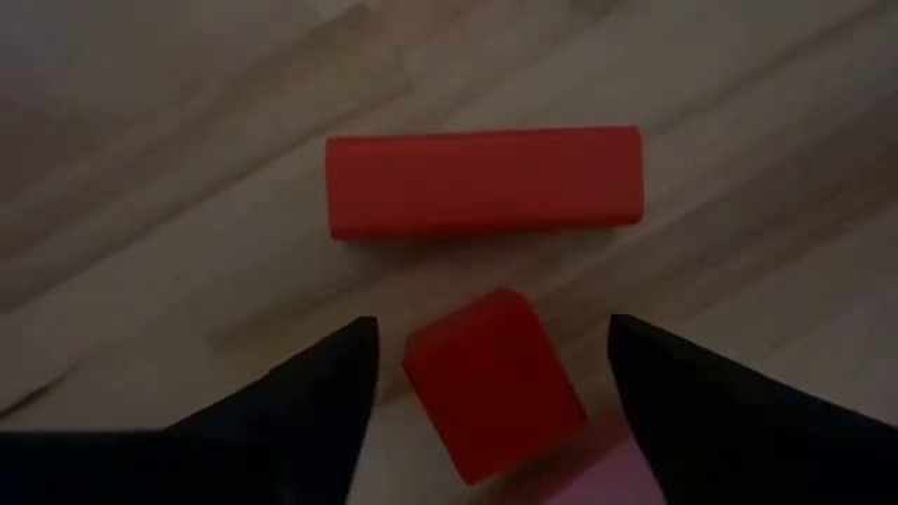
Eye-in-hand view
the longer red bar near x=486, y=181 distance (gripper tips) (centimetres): 4
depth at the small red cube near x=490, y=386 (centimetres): 10
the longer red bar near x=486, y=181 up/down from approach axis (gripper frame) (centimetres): up: 4
